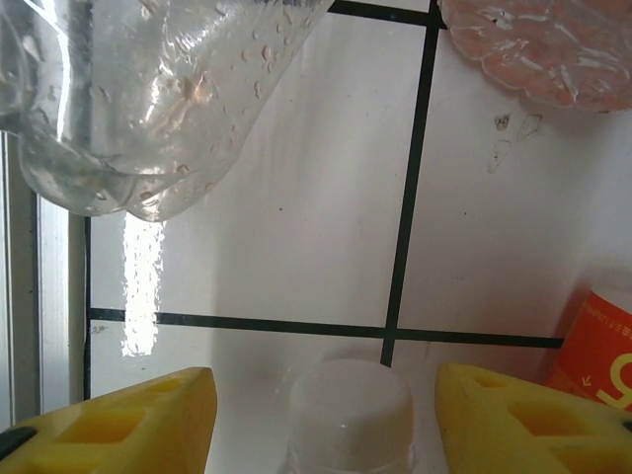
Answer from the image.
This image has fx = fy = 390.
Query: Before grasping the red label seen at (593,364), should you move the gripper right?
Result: yes
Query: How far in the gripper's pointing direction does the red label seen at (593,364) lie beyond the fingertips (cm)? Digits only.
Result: 1.1
